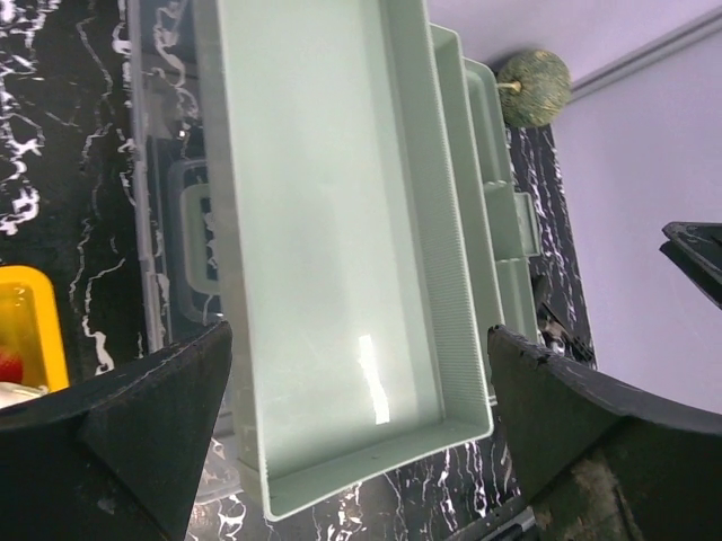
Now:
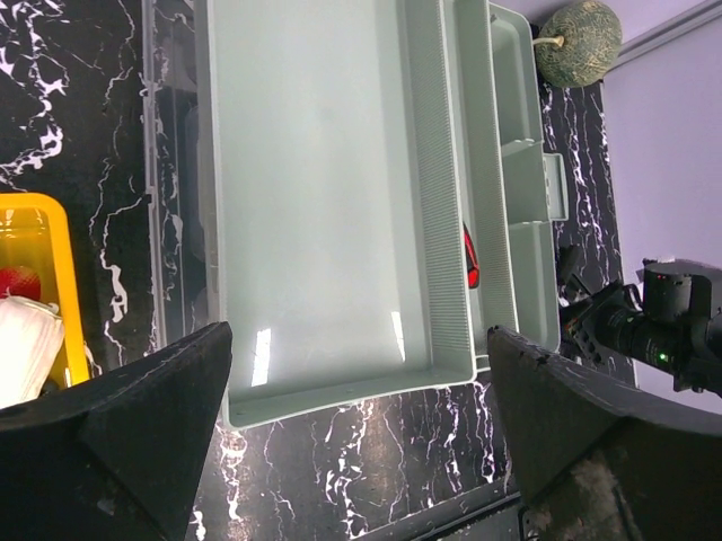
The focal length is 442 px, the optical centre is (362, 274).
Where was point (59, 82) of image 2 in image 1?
[33, 142]
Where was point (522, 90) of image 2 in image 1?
[491, 134]
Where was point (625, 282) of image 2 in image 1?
[587, 305]
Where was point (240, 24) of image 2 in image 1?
[246, 93]
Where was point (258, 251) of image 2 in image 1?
[277, 322]
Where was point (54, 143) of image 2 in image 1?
[29, 206]
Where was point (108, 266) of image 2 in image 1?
[92, 333]
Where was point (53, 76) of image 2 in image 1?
[26, 135]
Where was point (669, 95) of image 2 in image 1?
[611, 132]
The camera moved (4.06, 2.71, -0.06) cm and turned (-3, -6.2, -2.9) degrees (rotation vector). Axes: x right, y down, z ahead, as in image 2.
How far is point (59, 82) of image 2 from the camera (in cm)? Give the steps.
In image 1: (33, 142)
Lens distortion: small
Without the rotation = (33, 142) rotated by (3, 6.2, 2.9) degrees = (104, 112)
Shift in x = 104 - 59 = 45 px
Pixels from centre = 104 - 362 = -258 px
Depth = (focal length * move right - pixels from centre * move ahead) / shift = (442 * 4.06 - (-258) * (-0.06)) / 45 = (1794.52 - 15.48) / 45 = 1779.04 / 45 = 39.5 cm
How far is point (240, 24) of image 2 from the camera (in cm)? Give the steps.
In image 1: (246, 93)
Lens distortion: small
Without the rotation = (246, 93) rotated by (3, 6.2, 2.9) degrees = (304, 65)
Shift in x = 304 - 240 = 64 px
Pixels from centre = 304 - 362 = -58 px
Depth = (focal length * move right - pixels from centre * move ahead) / shift = (442 * 4.06 - (-58) * (-0.06)) / 64 = (1794.52 - 3.48) / 64 = 1791.04 / 64 = 28.0 cm
